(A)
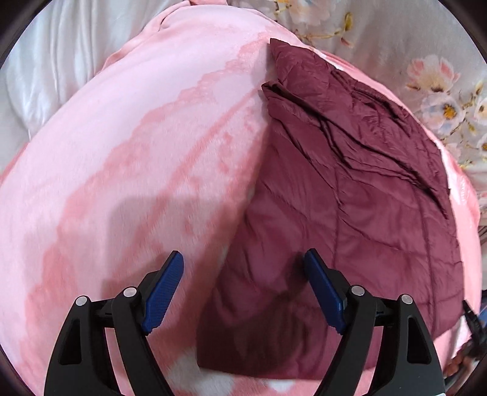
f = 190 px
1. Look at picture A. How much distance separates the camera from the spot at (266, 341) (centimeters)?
9.0 centimeters.
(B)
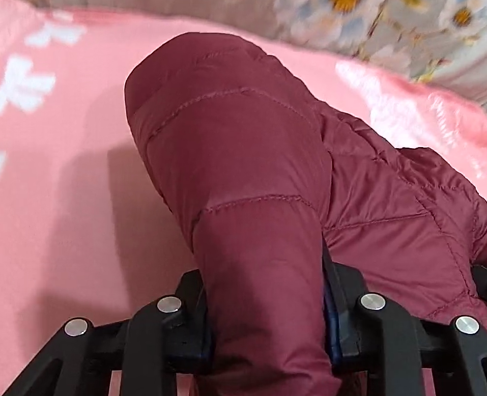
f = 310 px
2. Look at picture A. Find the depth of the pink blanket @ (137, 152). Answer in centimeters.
13.5 centimeters.
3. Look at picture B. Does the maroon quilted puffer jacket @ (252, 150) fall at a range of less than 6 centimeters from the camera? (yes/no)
No.
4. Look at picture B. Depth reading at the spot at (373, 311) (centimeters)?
7.4 centimeters.
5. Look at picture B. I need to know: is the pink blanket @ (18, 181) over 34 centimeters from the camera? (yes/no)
No.
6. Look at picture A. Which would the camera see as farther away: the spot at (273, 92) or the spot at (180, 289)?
The spot at (273, 92).
